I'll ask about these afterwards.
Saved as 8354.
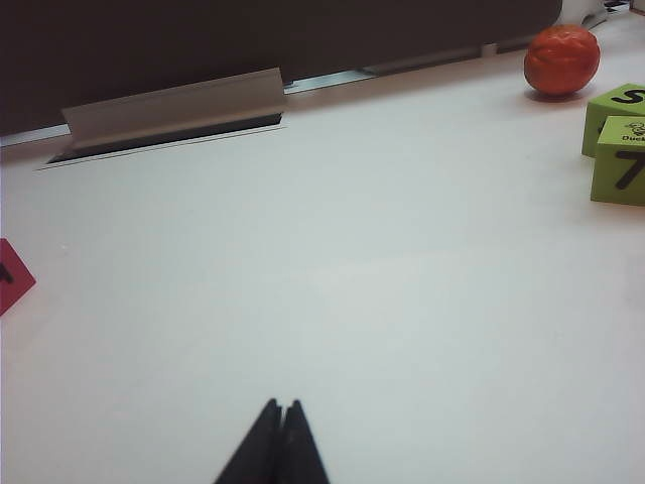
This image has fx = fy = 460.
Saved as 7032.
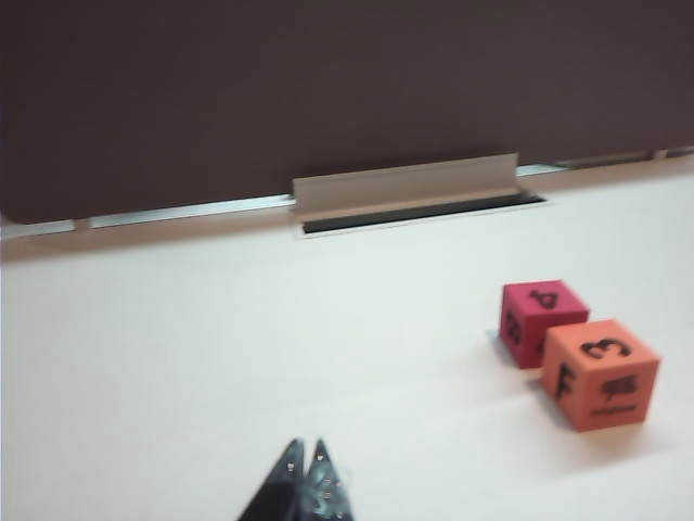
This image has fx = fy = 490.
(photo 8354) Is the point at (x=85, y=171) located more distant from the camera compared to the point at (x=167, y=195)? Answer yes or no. yes
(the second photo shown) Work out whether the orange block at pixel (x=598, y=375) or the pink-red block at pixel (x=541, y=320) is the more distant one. It's the pink-red block.
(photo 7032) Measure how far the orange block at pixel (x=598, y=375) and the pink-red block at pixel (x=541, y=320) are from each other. Estimated: 69mm.
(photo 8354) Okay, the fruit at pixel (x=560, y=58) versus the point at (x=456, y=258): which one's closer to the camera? The point at (x=456, y=258) is nearer.
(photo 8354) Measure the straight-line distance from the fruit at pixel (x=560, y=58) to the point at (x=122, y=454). 529mm or so.
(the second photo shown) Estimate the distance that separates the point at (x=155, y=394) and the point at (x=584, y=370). I'd say 311mm.
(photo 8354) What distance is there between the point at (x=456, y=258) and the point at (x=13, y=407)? ~312mm
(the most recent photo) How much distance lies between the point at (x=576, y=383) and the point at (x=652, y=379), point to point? Somewhere around 49mm.
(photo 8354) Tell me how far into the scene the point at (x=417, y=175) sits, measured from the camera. I'd say 444mm.
